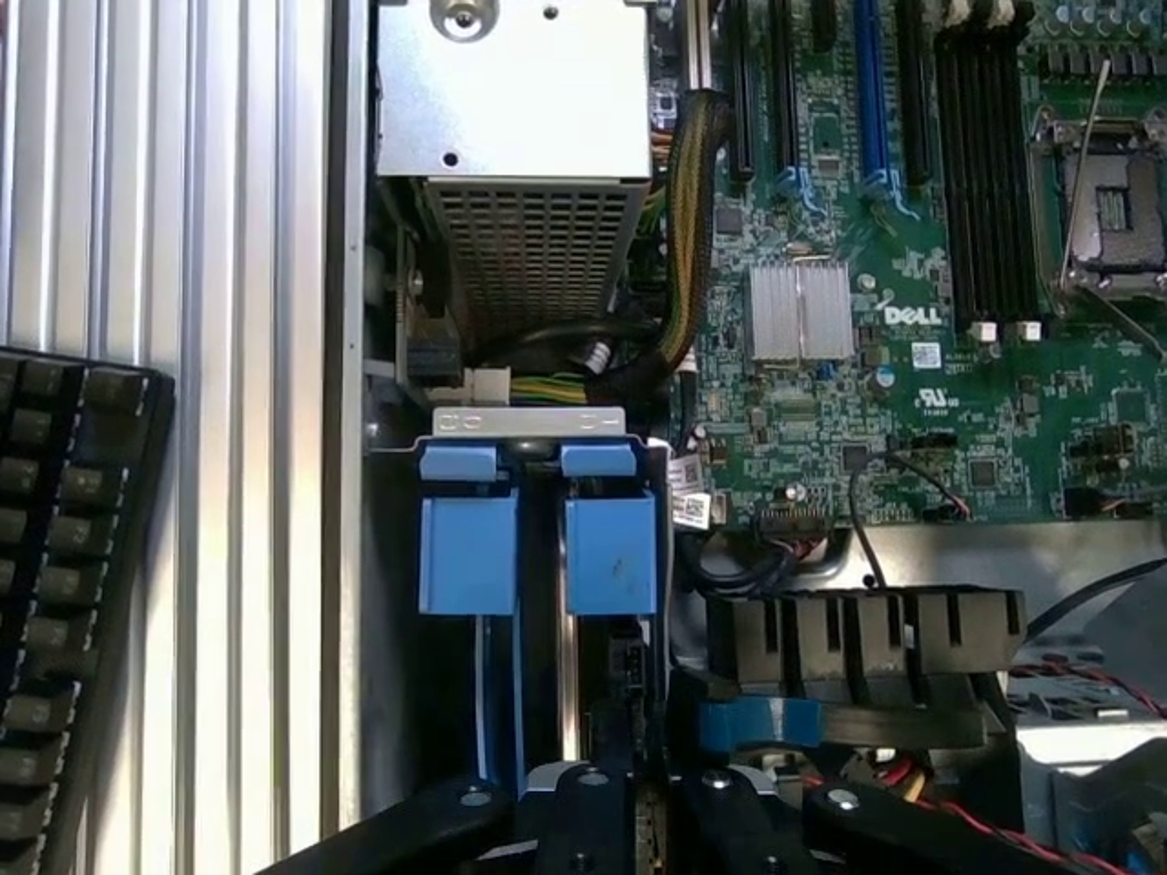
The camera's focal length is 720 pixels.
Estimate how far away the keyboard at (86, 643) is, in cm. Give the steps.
True size: about 17.4 cm
Edges: (86, 361), (86, 797)
Apparent size = 797 - 361 = 436 px
Distance from the camera = focal length * true size / apparent size = 720 * 17.4 / 436 = 28.7 cm
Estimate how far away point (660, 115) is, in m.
0.314
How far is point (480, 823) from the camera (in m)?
0.094
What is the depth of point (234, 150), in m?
0.328
